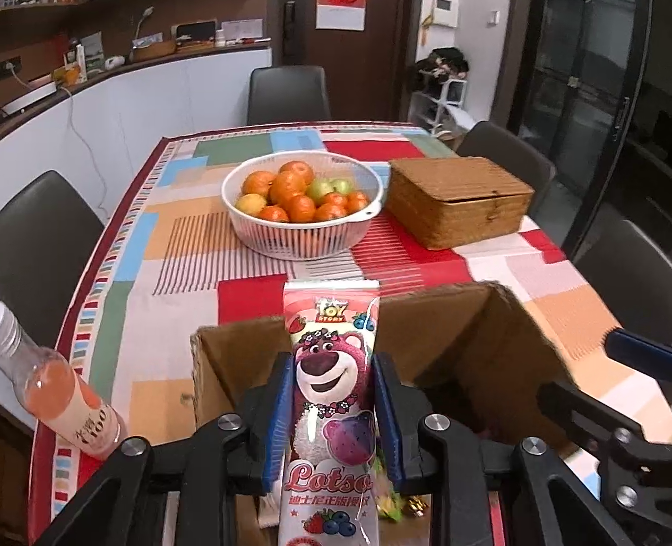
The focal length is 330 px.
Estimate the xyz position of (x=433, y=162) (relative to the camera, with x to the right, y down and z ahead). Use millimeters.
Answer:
(181, -205, 562)

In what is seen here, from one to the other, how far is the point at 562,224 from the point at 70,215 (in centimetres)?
200.2

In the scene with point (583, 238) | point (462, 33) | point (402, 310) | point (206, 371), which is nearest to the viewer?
point (206, 371)

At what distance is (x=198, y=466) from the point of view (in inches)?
2.36

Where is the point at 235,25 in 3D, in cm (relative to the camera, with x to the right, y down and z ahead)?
(-57.9, -144.0, 143.2)

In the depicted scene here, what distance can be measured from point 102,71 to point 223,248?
1.646m

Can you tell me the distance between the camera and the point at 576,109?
1.105 m

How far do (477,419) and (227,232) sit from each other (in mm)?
451

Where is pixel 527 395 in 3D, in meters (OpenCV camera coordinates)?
(0.153, 0.097, 0.215)

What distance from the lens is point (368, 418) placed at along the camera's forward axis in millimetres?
105

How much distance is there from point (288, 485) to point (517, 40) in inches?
80.51

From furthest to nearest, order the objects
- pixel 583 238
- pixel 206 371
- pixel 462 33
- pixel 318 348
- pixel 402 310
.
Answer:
pixel 462 33 > pixel 583 238 > pixel 402 310 > pixel 206 371 > pixel 318 348

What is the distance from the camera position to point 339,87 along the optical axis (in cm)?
207.0

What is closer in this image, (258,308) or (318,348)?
(318,348)

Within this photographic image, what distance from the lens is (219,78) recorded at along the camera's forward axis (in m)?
1.448

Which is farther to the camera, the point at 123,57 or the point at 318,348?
the point at 123,57

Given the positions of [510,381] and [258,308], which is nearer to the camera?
[510,381]

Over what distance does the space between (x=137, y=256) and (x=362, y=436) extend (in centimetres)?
49.5

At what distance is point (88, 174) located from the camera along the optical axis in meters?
1.095

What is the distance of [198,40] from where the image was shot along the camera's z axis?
1.403 meters

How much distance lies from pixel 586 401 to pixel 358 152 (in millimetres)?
799

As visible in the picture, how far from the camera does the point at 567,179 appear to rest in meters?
1.296

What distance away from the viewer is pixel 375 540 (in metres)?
0.077
